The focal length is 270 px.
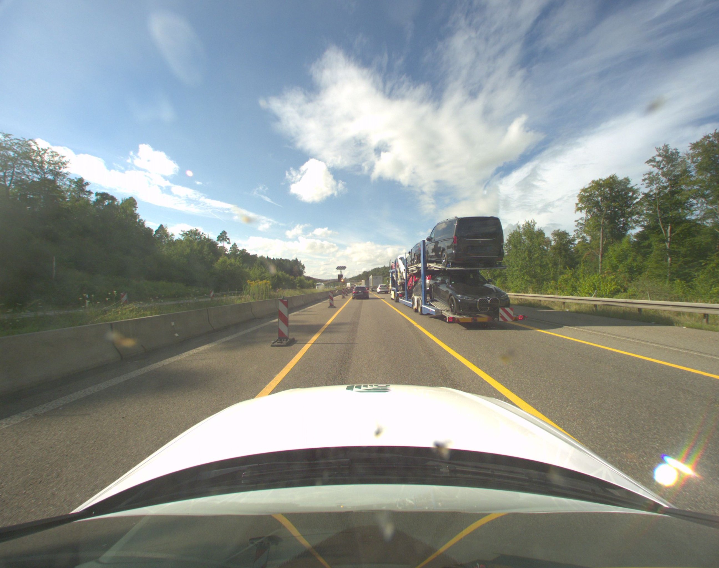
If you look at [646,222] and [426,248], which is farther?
[646,222]

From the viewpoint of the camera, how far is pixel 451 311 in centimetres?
976

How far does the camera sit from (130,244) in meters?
52.2

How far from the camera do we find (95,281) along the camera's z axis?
104 ft

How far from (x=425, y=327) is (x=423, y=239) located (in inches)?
166

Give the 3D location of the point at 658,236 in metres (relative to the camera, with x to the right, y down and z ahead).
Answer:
(54.43, -8.45, 49.85)

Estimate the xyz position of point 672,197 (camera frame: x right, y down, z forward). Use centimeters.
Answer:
(5576, -1513, 4877)

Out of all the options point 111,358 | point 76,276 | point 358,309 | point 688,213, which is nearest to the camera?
point 111,358

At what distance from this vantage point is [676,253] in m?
51.9

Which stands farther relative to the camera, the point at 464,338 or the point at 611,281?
the point at 611,281

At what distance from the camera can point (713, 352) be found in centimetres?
546

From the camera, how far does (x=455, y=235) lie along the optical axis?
8.91 m

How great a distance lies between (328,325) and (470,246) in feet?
19.0

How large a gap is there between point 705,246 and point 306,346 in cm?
7860

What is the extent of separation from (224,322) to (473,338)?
28.6ft

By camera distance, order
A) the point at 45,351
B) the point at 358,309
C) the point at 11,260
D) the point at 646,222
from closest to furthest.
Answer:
the point at 45,351 < the point at 358,309 < the point at 11,260 < the point at 646,222

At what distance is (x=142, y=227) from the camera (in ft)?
174

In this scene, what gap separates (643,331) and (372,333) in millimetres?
7832

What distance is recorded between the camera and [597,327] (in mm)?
8409

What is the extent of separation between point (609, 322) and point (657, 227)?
73840 mm

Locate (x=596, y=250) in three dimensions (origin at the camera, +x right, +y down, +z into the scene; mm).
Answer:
(54108, -7246, 62848)

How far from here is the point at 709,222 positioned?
44.6 m

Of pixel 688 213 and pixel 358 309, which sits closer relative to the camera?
pixel 358 309
